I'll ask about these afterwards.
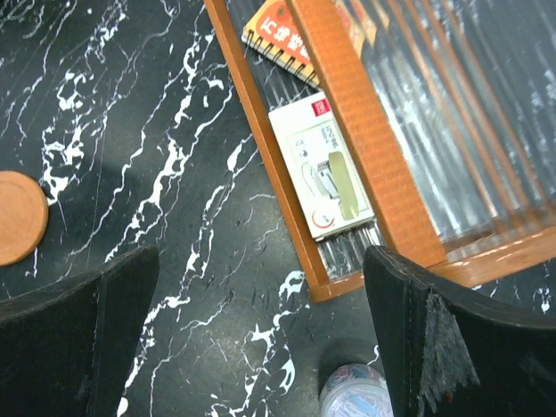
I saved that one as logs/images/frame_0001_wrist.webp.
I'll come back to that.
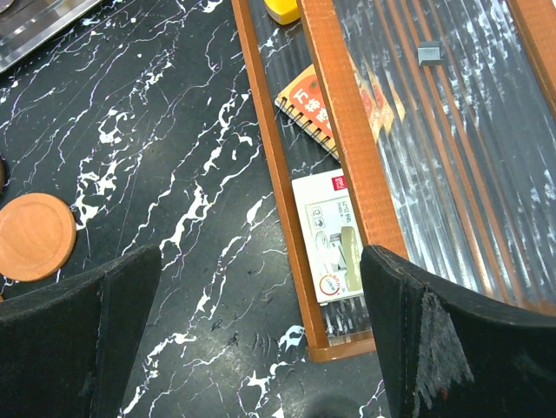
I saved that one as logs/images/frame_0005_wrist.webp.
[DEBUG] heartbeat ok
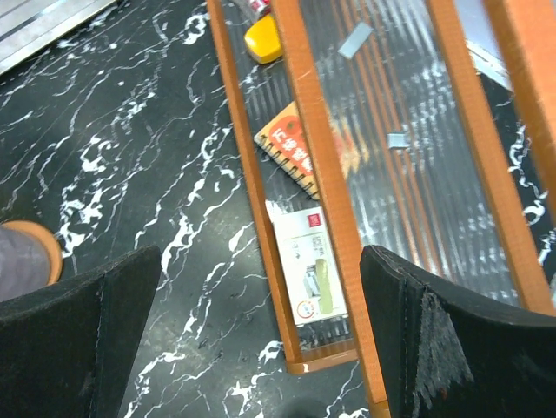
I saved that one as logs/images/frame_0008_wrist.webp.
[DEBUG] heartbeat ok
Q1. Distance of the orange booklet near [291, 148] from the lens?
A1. around 39 cm

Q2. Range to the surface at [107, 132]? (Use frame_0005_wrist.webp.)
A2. around 37 cm

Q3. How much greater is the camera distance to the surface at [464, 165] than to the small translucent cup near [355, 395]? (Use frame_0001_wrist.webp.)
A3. around 6 cm

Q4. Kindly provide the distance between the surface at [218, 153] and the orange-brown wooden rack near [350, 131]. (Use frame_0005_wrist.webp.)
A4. around 20 cm

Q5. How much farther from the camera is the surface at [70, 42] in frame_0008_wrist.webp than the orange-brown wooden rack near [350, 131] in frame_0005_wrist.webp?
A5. 21 cm

